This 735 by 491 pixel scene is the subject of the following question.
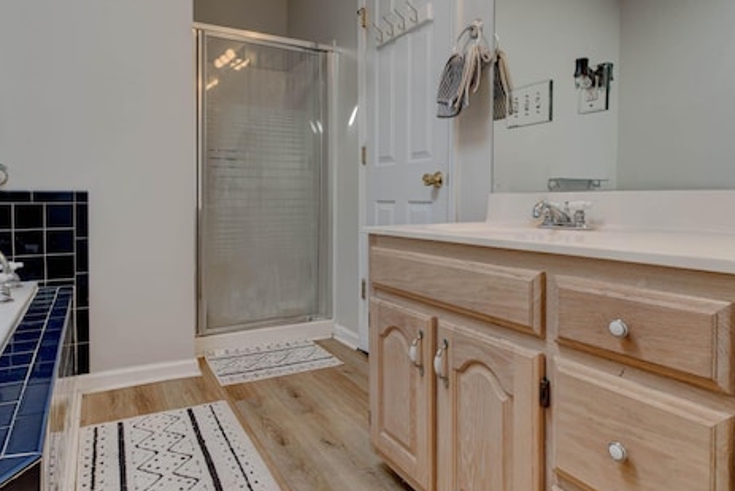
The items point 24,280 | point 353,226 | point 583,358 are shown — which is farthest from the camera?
point 353,226

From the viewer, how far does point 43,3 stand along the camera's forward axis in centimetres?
218

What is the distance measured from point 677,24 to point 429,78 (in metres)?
1.09

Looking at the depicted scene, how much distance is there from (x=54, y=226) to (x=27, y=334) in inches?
39.3

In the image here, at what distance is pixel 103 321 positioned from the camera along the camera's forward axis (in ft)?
7.63

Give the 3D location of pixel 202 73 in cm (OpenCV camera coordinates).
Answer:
(-93, -96, 281)

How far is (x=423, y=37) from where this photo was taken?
228 cm

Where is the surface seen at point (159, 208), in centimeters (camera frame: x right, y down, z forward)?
(-102, -18, 244)

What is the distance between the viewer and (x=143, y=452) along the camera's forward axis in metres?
1.71

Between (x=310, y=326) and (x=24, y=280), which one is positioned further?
(x=310, y=326)

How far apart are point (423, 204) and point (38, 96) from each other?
69.6 inches

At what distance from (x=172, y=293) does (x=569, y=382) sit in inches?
81.4

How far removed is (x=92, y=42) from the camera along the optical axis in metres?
2.27

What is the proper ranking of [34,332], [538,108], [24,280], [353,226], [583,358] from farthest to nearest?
[353,226]
[24,280]
[538,108]
[34,332]
[583,358]

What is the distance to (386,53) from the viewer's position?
2576 millimetres

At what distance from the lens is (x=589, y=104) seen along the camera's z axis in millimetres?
1525

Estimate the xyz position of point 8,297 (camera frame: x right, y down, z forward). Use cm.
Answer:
(-123, 18, 168)

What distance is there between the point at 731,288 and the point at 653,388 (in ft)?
0.64

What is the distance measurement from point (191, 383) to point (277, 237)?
108 centimetres

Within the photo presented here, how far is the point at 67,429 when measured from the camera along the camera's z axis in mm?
1479

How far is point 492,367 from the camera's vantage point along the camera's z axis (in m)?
1.09

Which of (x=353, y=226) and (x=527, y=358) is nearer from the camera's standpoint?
(x=527, y=358)
